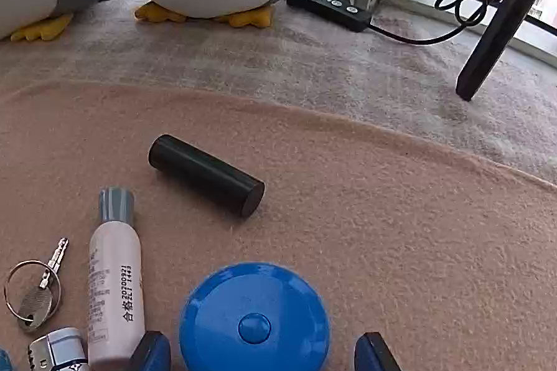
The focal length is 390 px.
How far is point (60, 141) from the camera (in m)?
0.182
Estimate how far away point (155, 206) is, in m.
0.161
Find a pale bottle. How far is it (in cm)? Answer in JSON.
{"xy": [114, 287], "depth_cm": 12.2}
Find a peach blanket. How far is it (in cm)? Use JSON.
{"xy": [477, 256], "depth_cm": 15.3}
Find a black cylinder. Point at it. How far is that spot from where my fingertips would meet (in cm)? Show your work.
Where the fingertips would meet: pixel (264, 345), depth ≈ 12.9 cm
Black cylinder: pixel (206, 176), depth ≈ 15.3 cm
Ahead = object depth − fingertip depth = 15.3 − 12.9 = 2.4 cm
Right of the fingertips ≈ -2.3 cm
Down from the fingertips ≈ -6.2 cm
Distance = √(ahead² + right² + down²) = √(2.4² + (-2.3)² + (-6.2)²) = 7.0 cm
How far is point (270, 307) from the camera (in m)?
0.125
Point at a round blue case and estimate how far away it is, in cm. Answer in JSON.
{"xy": [254, 333], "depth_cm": 12.1}
